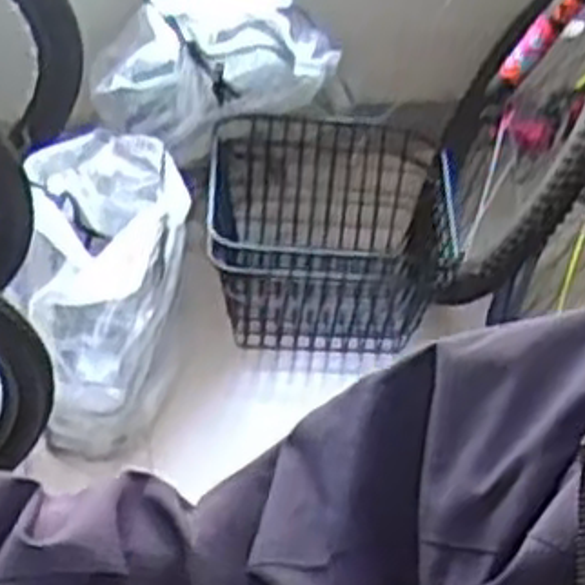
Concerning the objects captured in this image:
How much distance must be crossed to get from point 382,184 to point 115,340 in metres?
0.48

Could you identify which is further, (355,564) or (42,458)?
(42,458)

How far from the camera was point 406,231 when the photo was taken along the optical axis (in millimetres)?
1943

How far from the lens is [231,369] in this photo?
1.92 meters

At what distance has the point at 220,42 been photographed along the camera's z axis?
1765 mm

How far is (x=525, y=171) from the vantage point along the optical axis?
1.89 meters

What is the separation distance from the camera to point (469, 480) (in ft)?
1.15

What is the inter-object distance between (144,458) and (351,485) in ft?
5.07

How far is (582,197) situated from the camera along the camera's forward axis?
5.511 ft

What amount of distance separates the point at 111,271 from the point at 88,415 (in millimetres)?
301

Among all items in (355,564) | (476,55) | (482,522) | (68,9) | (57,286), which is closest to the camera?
(482,522)

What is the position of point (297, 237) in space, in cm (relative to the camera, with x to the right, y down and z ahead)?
(0.7, -9.0, 197.9)

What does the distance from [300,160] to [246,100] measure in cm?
13.1

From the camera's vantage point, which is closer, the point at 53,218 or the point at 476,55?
the point at 53,218

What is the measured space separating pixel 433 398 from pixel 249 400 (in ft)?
5.17

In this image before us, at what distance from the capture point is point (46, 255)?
172.4cm

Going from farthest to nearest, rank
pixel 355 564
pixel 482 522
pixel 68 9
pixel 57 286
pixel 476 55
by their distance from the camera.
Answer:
pixel 476 55, pixel 68 9, pixel 57 286, pixel 355 564, pixel 482 522

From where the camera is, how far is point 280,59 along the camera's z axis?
1811mm

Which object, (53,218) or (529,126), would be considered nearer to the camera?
(53,218)

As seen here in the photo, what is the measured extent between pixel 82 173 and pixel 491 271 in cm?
59.5

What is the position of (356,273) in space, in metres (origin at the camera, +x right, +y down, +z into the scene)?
(0.094, -0.027, 1.765)

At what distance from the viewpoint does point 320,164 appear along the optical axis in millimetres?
1909

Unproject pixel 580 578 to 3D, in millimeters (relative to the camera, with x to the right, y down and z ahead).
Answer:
(70, 69, 289)
